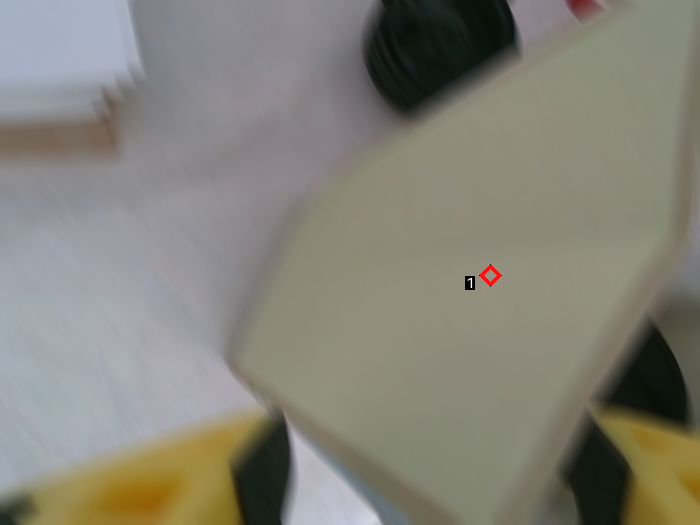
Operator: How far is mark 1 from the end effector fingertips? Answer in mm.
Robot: About 32 millimeters
